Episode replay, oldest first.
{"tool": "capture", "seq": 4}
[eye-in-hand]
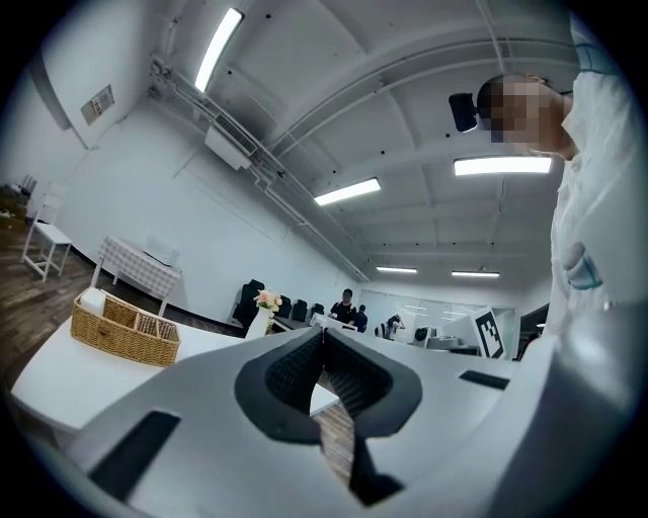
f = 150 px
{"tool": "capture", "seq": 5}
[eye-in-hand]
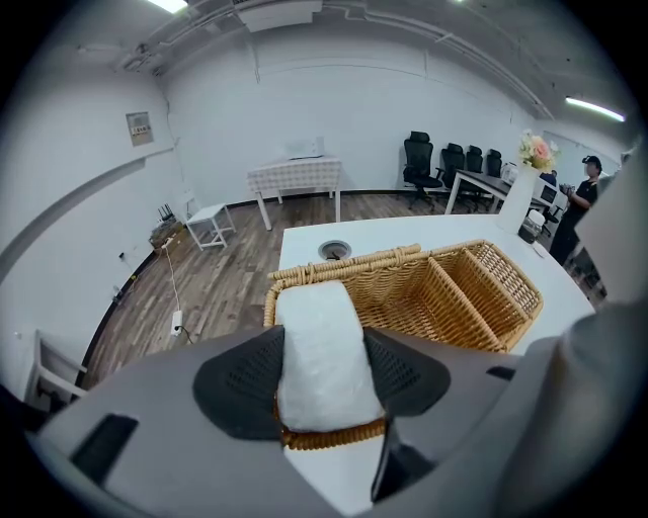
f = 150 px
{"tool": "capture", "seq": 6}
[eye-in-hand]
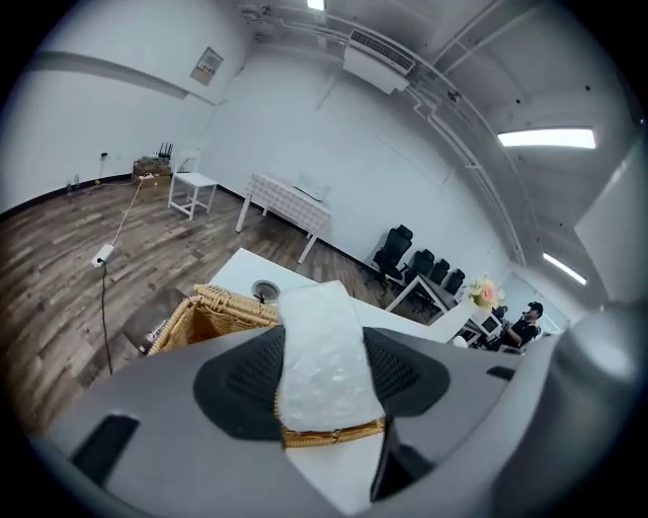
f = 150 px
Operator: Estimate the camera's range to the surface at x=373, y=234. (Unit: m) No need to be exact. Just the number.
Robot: 2.8
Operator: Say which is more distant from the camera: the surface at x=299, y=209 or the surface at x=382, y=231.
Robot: surface at x=382, y=231
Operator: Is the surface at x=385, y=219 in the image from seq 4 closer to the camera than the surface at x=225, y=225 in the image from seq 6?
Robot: no
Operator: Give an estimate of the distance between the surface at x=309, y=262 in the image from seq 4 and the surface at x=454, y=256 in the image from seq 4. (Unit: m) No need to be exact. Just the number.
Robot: 4.3
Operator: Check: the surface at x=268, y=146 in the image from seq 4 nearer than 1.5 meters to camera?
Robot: no
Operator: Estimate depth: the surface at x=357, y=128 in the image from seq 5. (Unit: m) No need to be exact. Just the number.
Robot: 1.9
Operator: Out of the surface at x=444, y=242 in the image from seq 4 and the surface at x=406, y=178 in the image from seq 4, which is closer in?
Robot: surface at x=406, y=178 in the image from seq 4
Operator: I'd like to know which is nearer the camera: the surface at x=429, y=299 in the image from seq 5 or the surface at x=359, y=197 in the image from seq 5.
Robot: surface at x=429, y=299 in the image from seq 5
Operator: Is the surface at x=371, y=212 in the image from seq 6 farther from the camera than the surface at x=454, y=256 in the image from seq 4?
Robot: no
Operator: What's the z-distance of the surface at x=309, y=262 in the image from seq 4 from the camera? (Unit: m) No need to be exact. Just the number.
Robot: 4.3
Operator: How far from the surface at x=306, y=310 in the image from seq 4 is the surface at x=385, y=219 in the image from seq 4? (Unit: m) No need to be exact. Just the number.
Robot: 3.2
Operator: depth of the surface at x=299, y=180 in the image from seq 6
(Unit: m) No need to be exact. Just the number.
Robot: 1.9
